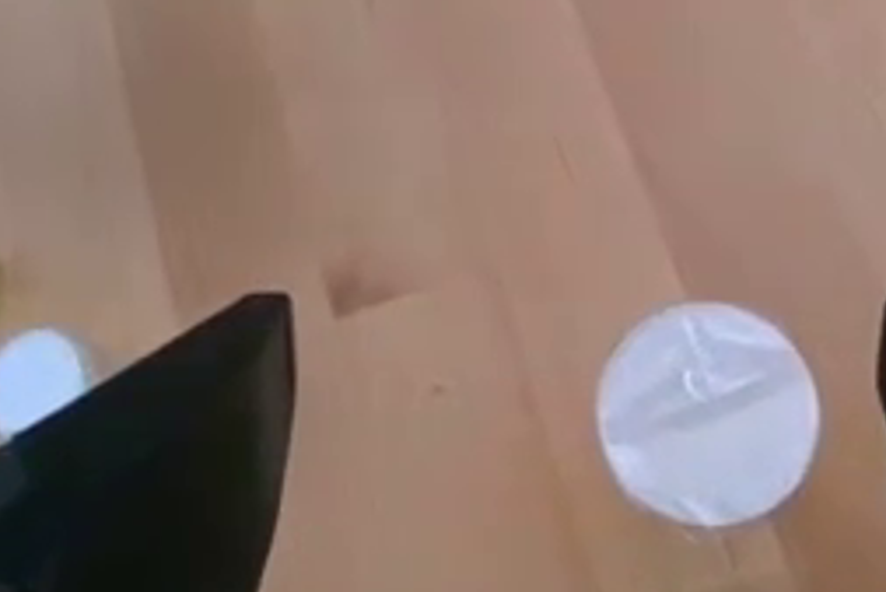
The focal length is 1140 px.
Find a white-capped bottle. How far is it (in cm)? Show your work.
Pixel: (709, 411)
Edges: (597, 415), (821, 415)
Span in pixels = 821 - 597 = 224 px
Physical span ≈ 4.5 cm
Depth = focal length · physical span / span in pixels = 1140 · 4.5 / 224 = 22.9 cm
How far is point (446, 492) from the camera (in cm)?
30.6
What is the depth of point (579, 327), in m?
0.313
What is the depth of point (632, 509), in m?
0.295
